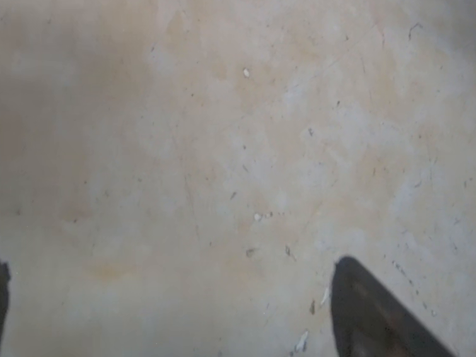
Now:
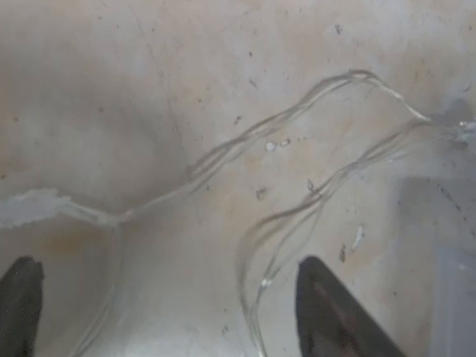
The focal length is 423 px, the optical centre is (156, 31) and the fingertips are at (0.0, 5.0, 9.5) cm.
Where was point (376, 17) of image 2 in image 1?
[341, 124]
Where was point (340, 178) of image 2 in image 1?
[311, 246]
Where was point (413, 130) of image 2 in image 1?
[372, 214]
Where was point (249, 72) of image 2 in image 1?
[243, 161]
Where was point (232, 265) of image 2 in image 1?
[227, 305]
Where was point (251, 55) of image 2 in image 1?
[245, 148]
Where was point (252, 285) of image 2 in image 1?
[240, 323]
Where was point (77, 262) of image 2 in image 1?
[117, 286]
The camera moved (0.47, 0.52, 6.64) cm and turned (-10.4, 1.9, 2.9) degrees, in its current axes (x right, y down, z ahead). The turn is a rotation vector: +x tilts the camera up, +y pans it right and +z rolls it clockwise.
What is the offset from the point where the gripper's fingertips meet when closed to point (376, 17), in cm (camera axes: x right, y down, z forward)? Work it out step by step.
Match in image 1: (341, 124)
Lens distortion: small
Corrected for the turn = (341, 124) rotated by (10.4, -1.9, -2.9) degrees = (323, 36)
Parallax in x = 323 - 376 = -53 px
Pixels from centre = 323 - 156 = 167 px
Depth = (focal length · move right - pixels from centre · move ahead) / parallax = (423 · 0.47 - 167 · 6.64) / (-53) = (198.81 - 1108.88) / (-53) = -910.07 / (-53) = 17.2 cm
Right of the camera = (x - centre x) · depth / focal length = (376 - 156) · 17.2 / 423 = 8.9 cm
Down from the camera = (y - centre y) · depth / focal length = (17 - 31) · 17.2 / 423 = -0.6 cm
From the fingertips = (right, down, depth) - fingertips = (8.9, -0.6, 17.2) - (0.0, 5.0, 9.5) = (8.9, -5.6, 7.7) cm
Between the fingers? no
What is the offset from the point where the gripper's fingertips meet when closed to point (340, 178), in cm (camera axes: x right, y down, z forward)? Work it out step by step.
Match in image 1: (311, 246)
Lens distortion: small
Corrected for the turn = (311, 246) rotated by (10.4, -1.9, -2.9) degrees = (293, 148)
Parallax in x = 293 - 340 = -47 px
Pixels from centre = 293 - 156 = 137 px
Depth = (focal length · move right - pixels from centre · move ahead) / parallax = (423 · 0.47 - 137 · 6.64) / (-47) = (198.81 - 909.68) / (-47) = -710.87 / (-47) = 15.1 cm
Right of the camera ≈ 6.5 cm
Down from the camera ≈ 4.9 cm
From the fingertips = (right, down, depth) - fingertips = (6.5, 4.9, 15.1) - (0.0, 5.0, 9.5) = (6.5, -0.1, 5.6) cm
Between the fingers? no
